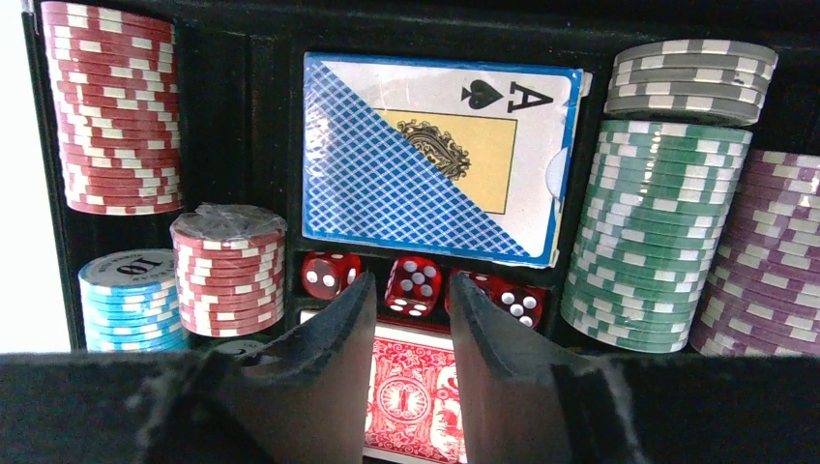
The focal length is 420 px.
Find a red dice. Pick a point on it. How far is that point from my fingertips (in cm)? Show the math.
Where the fingertips would meet: pixel (411, 282), depth: about 14.9 cm
Red dice: pixel (414, 282), depth: about 15.8 cm
Ahead = object depth - fingertip depth = 15.8 - 14.9 = 0.9 cm
Right of the fingertips: about 0.1 cm
Down from the fingertips: about 0.1 cm
Total distance = sqrt(ahead^2 + right^2 + down^2) = sqrt(0.9^2 + 0.1^2 + 0.1^2) = 0.9 cm
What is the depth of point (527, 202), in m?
0.138
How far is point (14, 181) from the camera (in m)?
0.207
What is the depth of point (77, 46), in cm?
13.0
